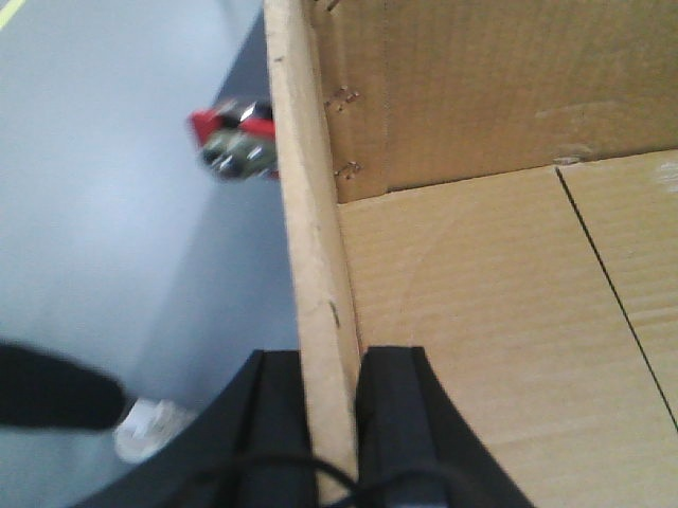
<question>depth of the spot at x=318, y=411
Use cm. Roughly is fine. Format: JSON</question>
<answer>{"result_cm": 9}</answer>
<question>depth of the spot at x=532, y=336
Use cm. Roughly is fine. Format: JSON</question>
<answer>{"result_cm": 28}</answer>
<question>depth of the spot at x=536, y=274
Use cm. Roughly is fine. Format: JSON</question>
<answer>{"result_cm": 30}</answer>
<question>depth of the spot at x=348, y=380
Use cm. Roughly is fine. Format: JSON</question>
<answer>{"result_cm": 10}</answer>
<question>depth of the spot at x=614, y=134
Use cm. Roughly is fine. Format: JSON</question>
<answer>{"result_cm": 31}</answer>
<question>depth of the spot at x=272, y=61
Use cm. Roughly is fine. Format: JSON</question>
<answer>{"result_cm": 14}</answer>
